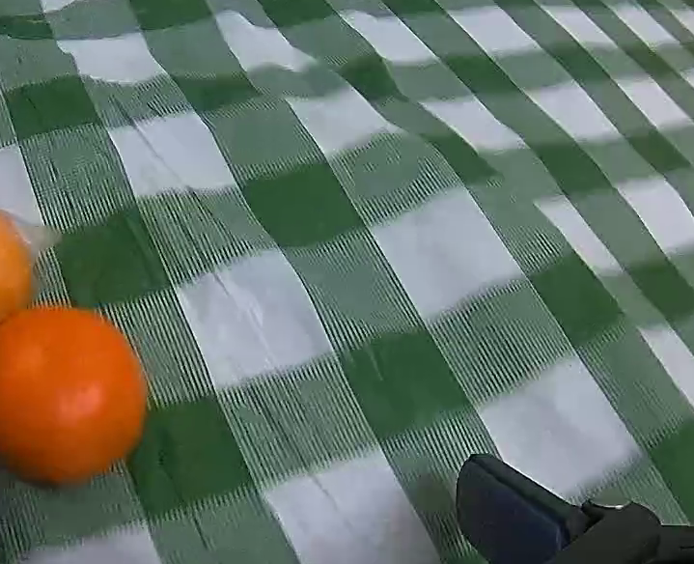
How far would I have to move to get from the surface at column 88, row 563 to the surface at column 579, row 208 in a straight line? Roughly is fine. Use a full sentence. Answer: The vector from the surface at column 88, row 563 to the surface at column 579, row 208 has a length of 8 in.
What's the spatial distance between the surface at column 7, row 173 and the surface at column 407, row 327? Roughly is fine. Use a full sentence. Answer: In the real scene, the surface at column 7, row 173 and the surface at column 407, row 327 are separated by 5 in, point to point.
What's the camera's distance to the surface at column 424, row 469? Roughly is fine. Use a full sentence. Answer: The range from the camera to the surface at column 424, row 469 is 6 in.
